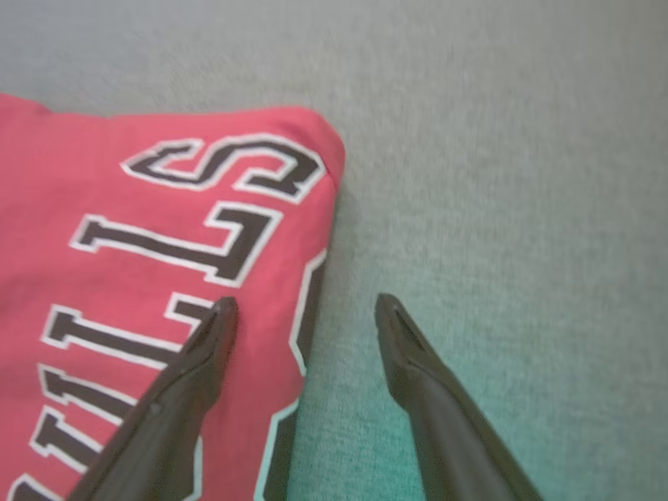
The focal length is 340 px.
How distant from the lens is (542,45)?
0.193 m

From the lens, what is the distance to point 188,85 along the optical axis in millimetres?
186

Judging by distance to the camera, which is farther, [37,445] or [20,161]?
[20,161]

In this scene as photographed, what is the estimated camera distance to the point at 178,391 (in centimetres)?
6.8

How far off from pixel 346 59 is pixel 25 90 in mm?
199

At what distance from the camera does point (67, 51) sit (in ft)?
0.707

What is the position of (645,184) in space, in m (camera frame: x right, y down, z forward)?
(0.127, -0.027, 0.150)

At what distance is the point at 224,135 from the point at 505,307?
11.9 centimetres

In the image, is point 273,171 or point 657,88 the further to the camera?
point 657,88

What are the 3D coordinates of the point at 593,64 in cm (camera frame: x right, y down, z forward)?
(12.9, -9.3, 18.5)

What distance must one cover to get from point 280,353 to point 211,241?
0.042 metres

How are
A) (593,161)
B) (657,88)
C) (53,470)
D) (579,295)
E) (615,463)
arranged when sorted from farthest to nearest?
(657,88)
(593,161)
(579,295)
(615,463)
(53,470)

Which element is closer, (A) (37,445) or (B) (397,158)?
(A) (37,445)

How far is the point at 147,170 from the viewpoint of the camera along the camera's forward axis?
118 mm

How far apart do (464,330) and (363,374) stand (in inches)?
1.53

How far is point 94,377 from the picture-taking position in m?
0.093

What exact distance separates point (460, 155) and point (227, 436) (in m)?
0.142

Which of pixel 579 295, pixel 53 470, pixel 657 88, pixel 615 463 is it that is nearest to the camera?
pixel 53 470

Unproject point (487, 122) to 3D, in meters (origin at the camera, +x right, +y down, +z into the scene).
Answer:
(0.069, -0.057, 0.166)

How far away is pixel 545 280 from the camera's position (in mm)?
132

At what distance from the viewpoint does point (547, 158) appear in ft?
0.511

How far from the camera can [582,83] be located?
0.178 metres

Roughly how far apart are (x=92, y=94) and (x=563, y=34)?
0.862ft
